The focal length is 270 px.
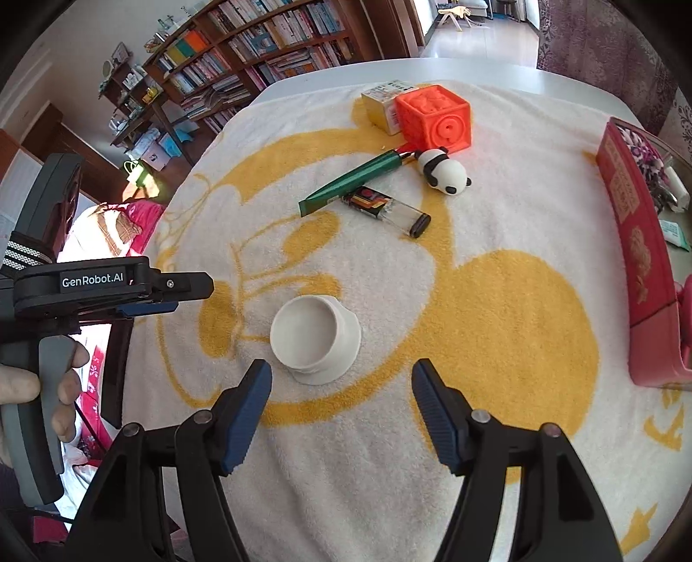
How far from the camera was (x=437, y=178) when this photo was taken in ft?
0.605

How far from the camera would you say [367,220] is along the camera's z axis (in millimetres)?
213

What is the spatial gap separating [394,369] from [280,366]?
8.3 cm

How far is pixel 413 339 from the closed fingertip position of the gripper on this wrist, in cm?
5.8

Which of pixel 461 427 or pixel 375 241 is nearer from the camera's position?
pixel 461 427

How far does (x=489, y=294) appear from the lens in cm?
15.8

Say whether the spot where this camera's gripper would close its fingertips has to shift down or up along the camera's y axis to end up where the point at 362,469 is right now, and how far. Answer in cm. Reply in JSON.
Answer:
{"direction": "down", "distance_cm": 7.4}

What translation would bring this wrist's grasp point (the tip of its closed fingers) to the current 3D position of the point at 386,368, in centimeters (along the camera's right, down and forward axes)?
(2.8, 1.0, 3.4)

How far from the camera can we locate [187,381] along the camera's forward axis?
8.38 inches

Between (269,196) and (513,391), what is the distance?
284 millimetres

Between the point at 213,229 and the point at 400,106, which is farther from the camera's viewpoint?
the point at 213,229

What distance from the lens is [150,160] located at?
2.149m

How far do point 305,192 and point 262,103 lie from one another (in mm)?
329

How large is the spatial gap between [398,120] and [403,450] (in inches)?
11.62

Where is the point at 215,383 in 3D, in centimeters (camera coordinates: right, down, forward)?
(-10.8, 7.6, 20.2)

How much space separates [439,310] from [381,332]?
0.136 feet

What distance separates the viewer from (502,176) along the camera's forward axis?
18.5cm

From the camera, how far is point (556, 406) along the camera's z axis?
114mm

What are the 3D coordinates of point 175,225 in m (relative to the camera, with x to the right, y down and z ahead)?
(-0.243, -0.102, 0.327)

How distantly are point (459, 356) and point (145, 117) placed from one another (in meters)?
2.529

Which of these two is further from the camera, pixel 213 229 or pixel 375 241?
pixel 213 229

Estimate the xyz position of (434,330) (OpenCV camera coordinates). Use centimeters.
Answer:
(6.0, 2.2, 16.2)

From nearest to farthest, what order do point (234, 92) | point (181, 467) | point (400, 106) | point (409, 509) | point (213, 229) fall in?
1. point (181, 467)
2. point (409, 509)
3. point (400, 106)
4. point (213, 229)
5. point (234, 92)

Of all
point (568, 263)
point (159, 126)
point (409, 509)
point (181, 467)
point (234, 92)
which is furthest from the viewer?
point (159, 126)

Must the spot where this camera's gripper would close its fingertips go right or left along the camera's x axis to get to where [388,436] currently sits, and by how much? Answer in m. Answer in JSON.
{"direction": "right", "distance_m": 0.028}

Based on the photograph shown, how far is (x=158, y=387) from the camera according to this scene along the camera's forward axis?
22.4 centimetres

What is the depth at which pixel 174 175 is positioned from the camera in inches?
82.49
